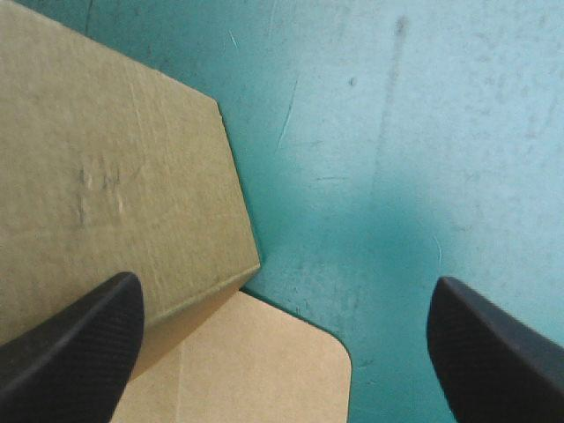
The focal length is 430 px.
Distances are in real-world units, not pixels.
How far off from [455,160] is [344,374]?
13.0 centimetres

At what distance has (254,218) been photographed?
254 millimetres

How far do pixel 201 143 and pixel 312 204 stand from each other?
0.072 metres

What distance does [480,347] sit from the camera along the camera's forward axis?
94mm

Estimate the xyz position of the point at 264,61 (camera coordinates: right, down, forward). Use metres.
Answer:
(-0.009, -0.075, 0.252)

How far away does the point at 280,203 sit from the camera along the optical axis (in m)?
0.250

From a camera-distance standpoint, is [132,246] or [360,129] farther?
[360,129]

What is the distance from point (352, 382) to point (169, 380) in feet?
0.363

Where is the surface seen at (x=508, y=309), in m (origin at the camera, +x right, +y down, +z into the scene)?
(0.116, 0.060, 0.223)

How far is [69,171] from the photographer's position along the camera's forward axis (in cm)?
12.4

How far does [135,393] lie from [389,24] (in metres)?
0.264

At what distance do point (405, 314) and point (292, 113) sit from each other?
0.127 metres

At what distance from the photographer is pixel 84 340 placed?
9.0cm

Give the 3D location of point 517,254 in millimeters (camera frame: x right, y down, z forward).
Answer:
(120, 32, 222)

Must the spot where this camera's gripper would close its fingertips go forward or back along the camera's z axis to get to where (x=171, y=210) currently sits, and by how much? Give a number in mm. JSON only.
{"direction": "forward", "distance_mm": 47}

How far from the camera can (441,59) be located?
0.229 metres

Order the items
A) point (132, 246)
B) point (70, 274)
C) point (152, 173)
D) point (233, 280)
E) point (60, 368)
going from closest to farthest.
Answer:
point (60, 368) < point (70, 274) < point (132, 246) < point (152, 173) < point (233, 280)

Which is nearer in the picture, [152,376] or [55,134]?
[55,134]

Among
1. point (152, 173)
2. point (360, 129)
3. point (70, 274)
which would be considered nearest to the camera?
point (70, 274)

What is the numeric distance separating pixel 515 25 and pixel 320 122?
0.108 meters

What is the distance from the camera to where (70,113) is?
0.429 ft

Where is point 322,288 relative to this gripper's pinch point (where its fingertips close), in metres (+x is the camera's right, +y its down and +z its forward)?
(0.022, 0.023, 0.123)

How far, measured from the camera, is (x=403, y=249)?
234mm

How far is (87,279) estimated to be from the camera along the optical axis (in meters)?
0.119

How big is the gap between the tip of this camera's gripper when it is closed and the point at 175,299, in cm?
5.1

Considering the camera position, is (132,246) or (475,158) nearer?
(132,246)

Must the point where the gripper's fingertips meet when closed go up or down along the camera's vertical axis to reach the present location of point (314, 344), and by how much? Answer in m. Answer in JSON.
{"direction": "down", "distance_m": 0.054}
